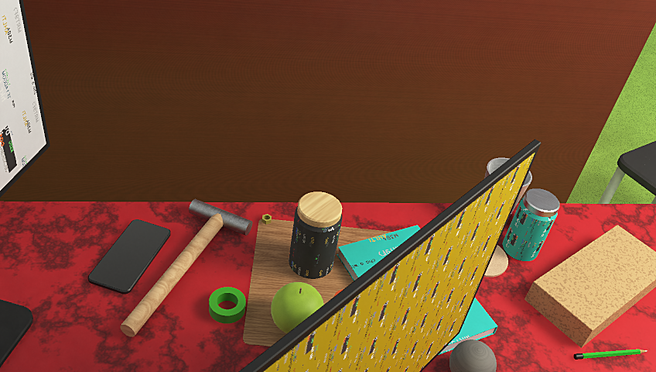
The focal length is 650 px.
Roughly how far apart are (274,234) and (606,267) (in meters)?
0.570

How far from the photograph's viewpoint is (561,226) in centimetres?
124.8

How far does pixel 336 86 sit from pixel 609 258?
65.8cm

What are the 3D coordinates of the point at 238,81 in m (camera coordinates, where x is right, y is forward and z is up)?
(-0.191, 1.395, 0.223)

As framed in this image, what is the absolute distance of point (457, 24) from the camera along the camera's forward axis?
4.508 feet

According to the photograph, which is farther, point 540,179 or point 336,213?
point 540,179

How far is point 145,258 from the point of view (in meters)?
1.044

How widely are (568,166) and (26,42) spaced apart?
4.340ft

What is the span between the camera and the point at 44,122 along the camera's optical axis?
98.2cm

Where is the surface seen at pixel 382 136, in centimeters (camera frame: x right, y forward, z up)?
(12.9, 154.8, 11.7)

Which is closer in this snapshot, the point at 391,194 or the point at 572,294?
the point at 572,294

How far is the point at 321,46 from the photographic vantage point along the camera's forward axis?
1.365 metres

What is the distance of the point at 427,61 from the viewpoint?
1425 mm

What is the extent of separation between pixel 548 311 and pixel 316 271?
0.383 meters

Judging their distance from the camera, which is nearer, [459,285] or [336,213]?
[459,285]

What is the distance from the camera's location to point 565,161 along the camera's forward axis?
1684 millimetres

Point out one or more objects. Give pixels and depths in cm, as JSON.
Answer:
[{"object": "jar", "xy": [315, 235], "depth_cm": 99.3}, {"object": "pencil", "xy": [607, 353], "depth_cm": 102.0}, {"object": "hammer", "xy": [184, 260], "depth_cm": 103.0}]

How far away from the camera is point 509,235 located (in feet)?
3.777
